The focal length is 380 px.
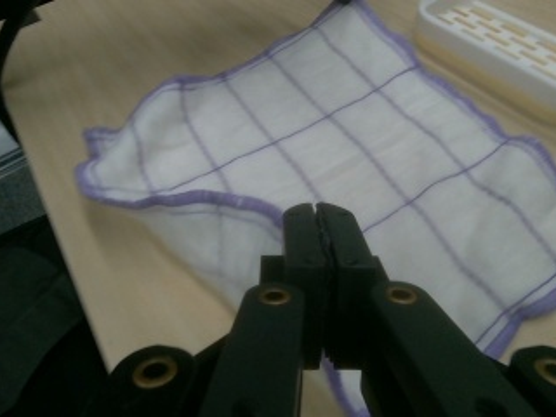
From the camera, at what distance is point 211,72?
1.029 ft

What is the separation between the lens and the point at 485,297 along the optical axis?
18.7cm

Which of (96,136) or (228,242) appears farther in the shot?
(96,136)

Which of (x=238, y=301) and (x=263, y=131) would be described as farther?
(x=263, y=131)

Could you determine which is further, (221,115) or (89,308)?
(221,115)

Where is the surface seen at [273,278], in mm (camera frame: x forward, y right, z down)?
(86, -1, 16)

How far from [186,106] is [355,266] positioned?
24.6cm

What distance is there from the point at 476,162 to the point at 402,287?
19.6 centimetres

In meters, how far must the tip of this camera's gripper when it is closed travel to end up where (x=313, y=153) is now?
0.15

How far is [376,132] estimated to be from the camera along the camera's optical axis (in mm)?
258

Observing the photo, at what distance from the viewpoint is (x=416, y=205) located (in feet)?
0.73

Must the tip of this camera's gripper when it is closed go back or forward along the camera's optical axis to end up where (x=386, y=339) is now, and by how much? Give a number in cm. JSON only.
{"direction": "back", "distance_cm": 4.8}

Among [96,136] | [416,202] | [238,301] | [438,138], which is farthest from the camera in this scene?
[96,136]

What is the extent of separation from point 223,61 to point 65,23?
0.19 m

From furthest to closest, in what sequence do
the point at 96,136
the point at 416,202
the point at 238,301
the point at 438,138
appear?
the point at 96,136 → the point at 438,138 → the point at 416,202 → the point at 238,301

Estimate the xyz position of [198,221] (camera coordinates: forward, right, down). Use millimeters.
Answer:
(222, -46, 8)

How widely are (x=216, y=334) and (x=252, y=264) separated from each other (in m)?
0.04

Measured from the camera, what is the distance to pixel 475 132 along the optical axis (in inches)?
9.85

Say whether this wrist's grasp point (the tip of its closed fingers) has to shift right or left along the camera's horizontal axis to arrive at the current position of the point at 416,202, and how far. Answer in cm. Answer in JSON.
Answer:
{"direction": "right", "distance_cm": 7.2}

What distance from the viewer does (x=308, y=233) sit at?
9.3 centimetres

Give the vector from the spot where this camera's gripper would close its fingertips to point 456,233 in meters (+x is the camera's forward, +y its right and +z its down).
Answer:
(0.096, 0.090, 0.008)

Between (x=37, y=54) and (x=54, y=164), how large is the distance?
155 millimetres

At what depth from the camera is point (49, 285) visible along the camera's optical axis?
29.5 centimetres

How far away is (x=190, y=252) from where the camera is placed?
0.22m

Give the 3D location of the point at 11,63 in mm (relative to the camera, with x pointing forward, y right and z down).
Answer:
(346, -246, -134)

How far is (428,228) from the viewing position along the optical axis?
212 millimetres

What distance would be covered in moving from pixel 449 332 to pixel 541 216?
0.19 meters
